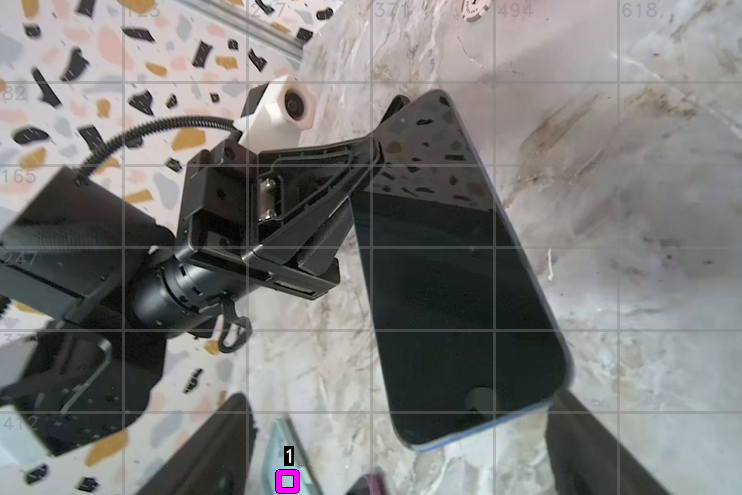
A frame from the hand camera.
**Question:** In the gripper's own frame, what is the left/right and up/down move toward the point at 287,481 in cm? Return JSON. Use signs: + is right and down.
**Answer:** {"right_cm": -11.5, "down_cm": 33.8}

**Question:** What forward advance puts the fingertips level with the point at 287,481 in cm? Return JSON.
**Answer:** {"value_cm": 16.6}

